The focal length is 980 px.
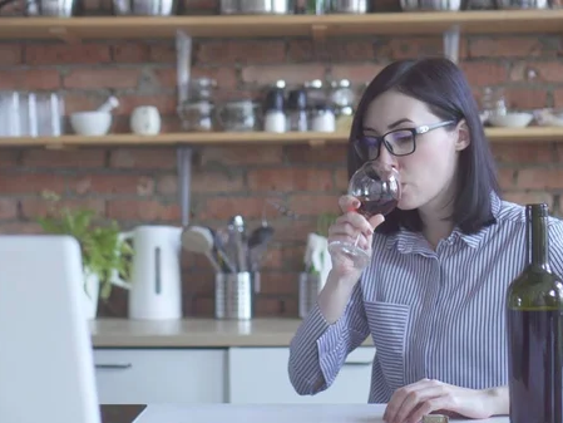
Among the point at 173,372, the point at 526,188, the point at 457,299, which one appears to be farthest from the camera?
the point at 526,188

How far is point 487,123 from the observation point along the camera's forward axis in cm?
308

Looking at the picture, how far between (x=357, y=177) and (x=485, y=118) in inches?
67.8

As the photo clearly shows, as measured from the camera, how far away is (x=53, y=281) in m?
0.80

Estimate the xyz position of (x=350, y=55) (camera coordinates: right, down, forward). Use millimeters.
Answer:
(226, -510, 3222)

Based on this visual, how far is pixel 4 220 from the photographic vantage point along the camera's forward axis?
3283 millimetres

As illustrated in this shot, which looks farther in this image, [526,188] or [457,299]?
[526,188]

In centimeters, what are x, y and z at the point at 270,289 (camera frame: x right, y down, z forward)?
(-4, 26, 323)

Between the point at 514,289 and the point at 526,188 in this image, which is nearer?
the point at 514,289

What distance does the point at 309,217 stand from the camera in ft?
10.6

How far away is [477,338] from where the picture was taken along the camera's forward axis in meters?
1.68

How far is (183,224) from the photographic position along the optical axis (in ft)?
10.6

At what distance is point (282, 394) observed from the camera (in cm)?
267

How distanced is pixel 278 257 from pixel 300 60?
652mm

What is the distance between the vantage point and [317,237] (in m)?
3.03

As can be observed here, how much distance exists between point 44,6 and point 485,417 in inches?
85.4

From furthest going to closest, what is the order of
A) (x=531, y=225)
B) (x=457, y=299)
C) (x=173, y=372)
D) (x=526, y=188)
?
(x=526, y=188) > (x=173, y=372) > (x=457, y=299) > (x=531, y=225)

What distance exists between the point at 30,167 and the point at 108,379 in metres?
0.92

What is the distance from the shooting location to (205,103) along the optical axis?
3.10 metres

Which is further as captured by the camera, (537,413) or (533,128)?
(533,128)

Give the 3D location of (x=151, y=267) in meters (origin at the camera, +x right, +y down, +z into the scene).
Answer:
(-0.40, 0.17, 3.01)

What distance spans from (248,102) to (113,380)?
3.15ft

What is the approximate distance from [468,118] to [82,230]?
1566 mm
